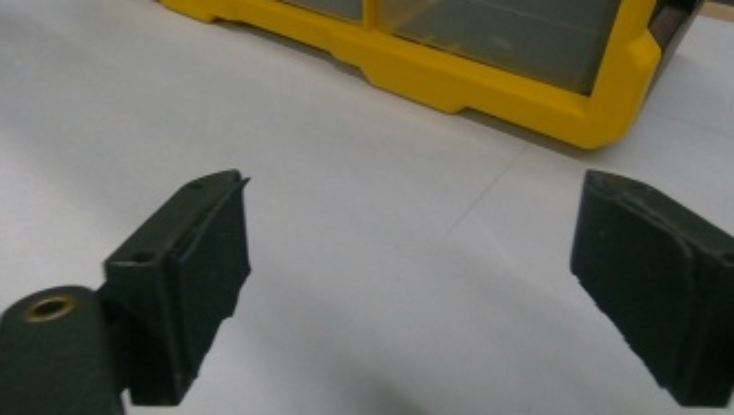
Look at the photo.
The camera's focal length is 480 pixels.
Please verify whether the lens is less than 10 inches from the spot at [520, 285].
yes
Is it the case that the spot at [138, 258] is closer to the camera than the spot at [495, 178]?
yes
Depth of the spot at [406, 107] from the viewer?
The camera is separated from the spot at [406, 107] by 9.6 inches.
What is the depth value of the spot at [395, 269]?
The depth of the spot at [395, 269] is 6.7 inches.
